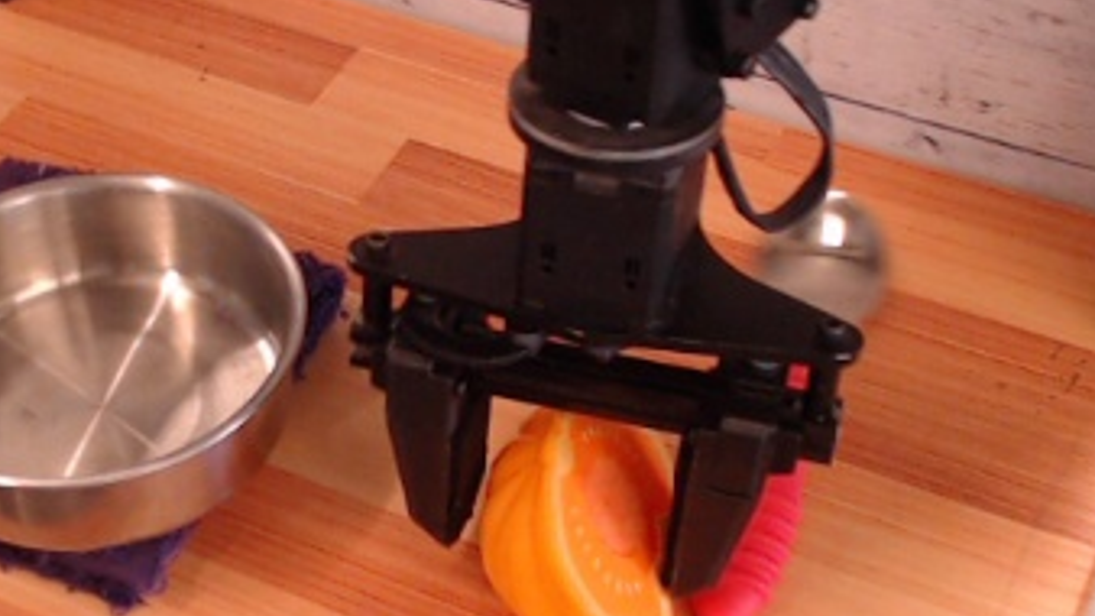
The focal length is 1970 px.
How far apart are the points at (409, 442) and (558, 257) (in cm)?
5.9
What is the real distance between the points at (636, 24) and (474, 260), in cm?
7.5
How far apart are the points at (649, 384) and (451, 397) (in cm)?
4.0
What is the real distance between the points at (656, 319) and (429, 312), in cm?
4.9
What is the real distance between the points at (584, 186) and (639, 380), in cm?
5.2
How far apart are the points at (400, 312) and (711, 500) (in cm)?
7.5
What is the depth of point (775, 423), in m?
0.381
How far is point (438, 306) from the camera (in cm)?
40.2
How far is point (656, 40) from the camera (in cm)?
33.5
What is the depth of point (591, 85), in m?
0.349
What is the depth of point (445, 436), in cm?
40.6
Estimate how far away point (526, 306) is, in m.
0.383
